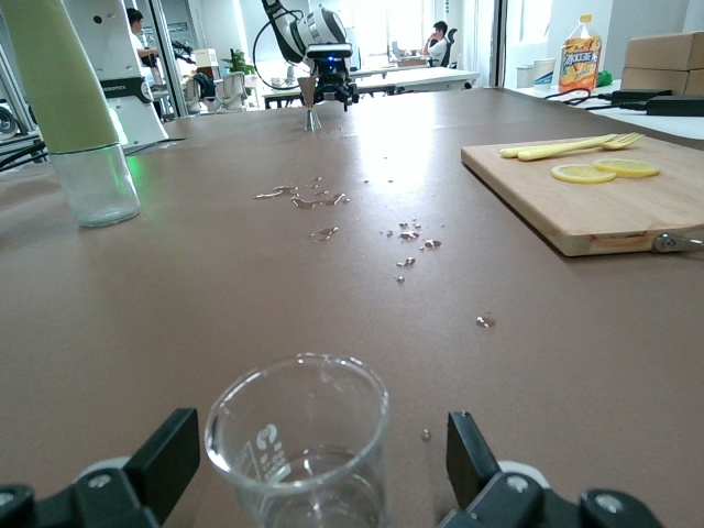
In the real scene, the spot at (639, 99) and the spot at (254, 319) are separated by 1.029 meters, point to point.
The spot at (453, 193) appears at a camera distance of 0.472 meters.
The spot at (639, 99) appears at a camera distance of 0.925 meters.
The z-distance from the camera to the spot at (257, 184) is 0.580 meters.
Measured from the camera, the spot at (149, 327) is 0.274 meters away.
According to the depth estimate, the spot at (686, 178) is 0.385 meters from the camera.
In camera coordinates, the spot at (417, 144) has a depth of 0.735 meters.
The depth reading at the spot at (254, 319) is 0.272 meters.
